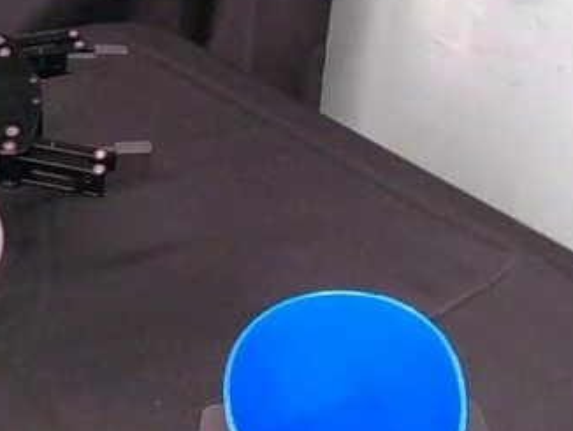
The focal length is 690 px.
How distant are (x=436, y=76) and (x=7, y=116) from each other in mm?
639

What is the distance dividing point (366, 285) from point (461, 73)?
1.599ft

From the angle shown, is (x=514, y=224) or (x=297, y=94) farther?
(x=297, y=94)

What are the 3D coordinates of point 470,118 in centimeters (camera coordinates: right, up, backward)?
(22.6, 11.9, -84.8)

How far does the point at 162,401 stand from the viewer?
0.34 metres

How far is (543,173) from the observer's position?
78.6 cm

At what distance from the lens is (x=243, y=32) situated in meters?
0.92

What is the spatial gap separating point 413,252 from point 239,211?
0.13 metres

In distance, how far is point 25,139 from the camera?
33.0cm

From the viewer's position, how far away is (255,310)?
408 mm

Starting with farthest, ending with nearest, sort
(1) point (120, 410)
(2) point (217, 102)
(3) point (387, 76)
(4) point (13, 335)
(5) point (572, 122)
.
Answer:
1. (3) point (387, 76)
2. (5) point (572, 122)
3. (2) point (217, 102)
4. (4) point (13, 335)
5. (1) point (120, 410)

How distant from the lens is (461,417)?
15.8 centimetres

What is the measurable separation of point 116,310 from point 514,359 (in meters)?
0.23

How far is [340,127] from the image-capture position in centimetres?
63.0

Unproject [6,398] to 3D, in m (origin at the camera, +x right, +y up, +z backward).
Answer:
(-0.137, -0.089, -0.339)

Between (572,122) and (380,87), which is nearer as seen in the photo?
(572,122)

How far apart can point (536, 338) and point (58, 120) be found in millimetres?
424

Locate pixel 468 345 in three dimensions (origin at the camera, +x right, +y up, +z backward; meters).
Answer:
(0.104, -0.074, -0.393)

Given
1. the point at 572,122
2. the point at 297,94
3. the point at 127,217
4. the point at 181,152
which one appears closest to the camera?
the point at 127,217

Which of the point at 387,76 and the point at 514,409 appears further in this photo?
the point at 387,76

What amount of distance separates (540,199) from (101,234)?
1.763 ft

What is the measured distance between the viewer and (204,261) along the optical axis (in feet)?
1.46

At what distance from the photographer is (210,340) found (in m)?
0.38
